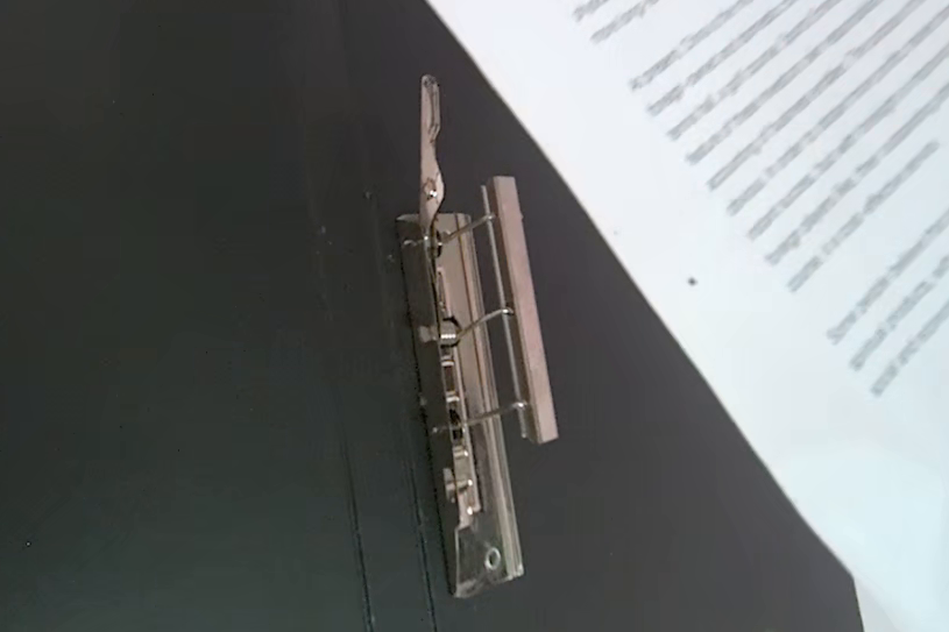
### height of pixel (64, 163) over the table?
approx. 0.0 inches

